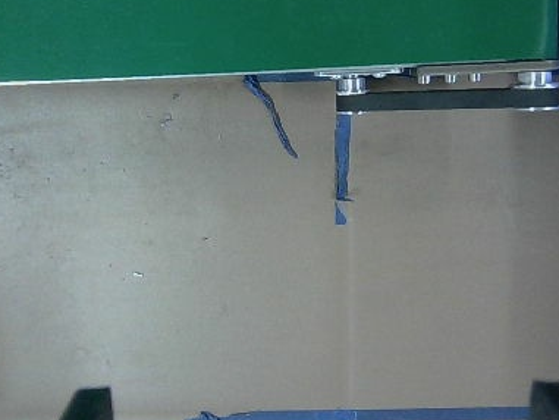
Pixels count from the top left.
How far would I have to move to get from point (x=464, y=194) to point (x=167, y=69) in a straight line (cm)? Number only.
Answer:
21.5
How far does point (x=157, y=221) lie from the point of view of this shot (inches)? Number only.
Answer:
18.2
